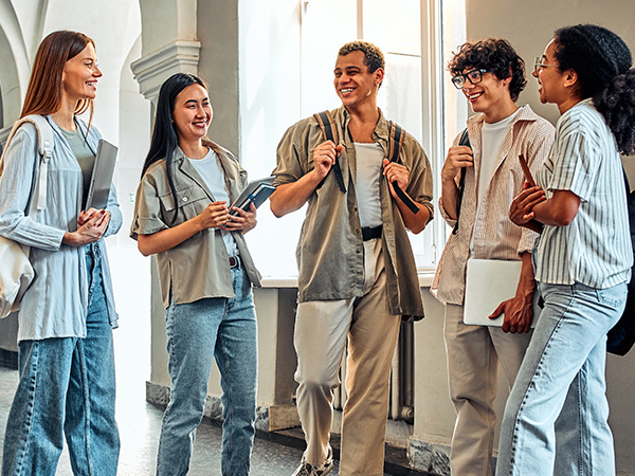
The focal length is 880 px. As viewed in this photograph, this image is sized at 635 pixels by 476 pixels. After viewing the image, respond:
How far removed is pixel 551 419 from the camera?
2.43 metres

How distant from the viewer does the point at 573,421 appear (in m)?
2.59

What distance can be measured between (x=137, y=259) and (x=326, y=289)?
21.4 feet

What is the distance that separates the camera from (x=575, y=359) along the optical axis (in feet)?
8.03

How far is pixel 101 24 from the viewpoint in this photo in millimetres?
8927

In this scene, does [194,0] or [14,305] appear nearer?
[14,305]

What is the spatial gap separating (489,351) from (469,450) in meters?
0.34

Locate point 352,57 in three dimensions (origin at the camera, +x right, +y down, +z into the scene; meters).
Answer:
(0.13, -0.67, 3.29)

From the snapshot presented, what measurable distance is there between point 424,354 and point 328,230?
1.27 metres

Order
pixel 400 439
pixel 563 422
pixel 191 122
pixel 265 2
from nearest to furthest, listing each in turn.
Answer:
1. pixel 563 422
2. pixel 191 122
3. pixel 400 439
4. pixel 265 2

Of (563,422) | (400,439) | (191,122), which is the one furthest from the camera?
(400,439)

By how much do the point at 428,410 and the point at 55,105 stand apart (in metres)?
2.33

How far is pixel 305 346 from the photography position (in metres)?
3.32

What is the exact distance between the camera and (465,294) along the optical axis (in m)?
3.03

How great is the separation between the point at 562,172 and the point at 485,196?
621 millimetres

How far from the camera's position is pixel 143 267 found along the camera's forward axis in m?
9.55

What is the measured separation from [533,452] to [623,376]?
1093 millimetres

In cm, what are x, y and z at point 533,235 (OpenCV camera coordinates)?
(70, -1, 286)

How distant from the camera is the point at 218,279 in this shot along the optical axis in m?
3.00

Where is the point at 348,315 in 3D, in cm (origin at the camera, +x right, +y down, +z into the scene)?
(12, 29, 330)

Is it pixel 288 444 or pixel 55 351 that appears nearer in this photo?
pixel 55 351

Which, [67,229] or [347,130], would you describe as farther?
[347,130]

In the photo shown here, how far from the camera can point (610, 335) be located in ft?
8.66
